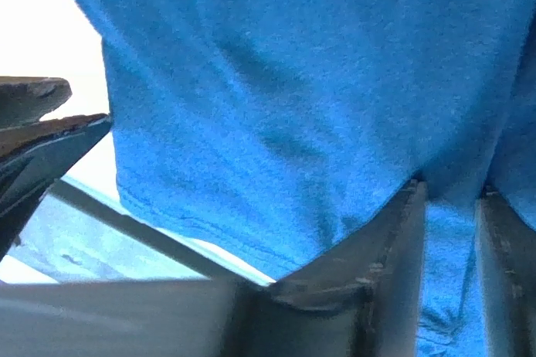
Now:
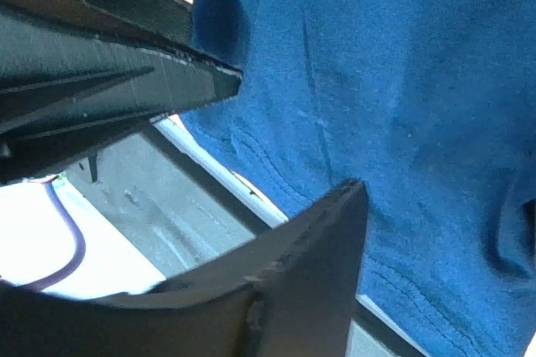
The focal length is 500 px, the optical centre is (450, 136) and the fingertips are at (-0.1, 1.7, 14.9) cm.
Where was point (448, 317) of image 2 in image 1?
out of view
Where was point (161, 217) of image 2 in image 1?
[112, 272]
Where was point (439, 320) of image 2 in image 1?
out of view
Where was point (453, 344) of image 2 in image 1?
out of view
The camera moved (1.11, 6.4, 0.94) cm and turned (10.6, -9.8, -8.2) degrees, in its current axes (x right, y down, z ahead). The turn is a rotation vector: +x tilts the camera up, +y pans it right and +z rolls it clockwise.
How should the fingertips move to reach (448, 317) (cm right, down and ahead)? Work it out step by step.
Match in image 1: out of view, so can't triangulate
Estimated depth ~ 18.5 cm
Right of the camera = (x - centre x) * depth / focal length = (448 - 450) * 18.5 / 500 = -0.1 cm
Down from the camera = (y - centre y) * depth / focal length = (317 - 136) * 18.5 / 500 = 6.7 cm
From the fingertips = (right, down, depth) - fingertips = (-0.1, 6.7, 18.5) - (-0.1, 1.7, 14.9) = (0.0, 5.0, 3.6) cm
Between the fingers? no
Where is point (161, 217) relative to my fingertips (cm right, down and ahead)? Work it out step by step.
Match in image 1: (112, 272)
Lens distortion: small
Corrected for the turn = (112, 272) rotated by (-10.6, 9.8, 8.2) degrees = (189, 315)
Shift in y = 315 - 217 = 98 px
Pixels from centre = 315 - 136 = 179 px
Depth = (focal length * move down - pixels from centre * move ahead) / shift = (500 * 6.4 - 179 * 0.94) / 98 = (3200 - 168.26) / 98 = 3031.74 / 98 = 30.9 cm
Right of the camera ~ -18.1 cm
Down from the camera ~ 5.0 cm
From the fingertips = (right, down, depth) - fingertips = (-18.1, 5.0, 30.9) - (-0.1, 1.7, 14.9) = (-18.0, 3.3, 16.0) cm
Between the fingers? no
